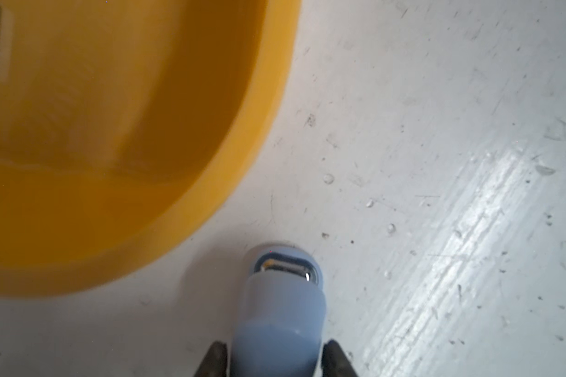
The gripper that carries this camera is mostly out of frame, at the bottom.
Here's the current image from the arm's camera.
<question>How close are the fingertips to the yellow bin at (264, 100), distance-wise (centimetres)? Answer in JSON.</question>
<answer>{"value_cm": 8}</answer>
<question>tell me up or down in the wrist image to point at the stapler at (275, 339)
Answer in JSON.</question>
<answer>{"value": "up"}</answer>
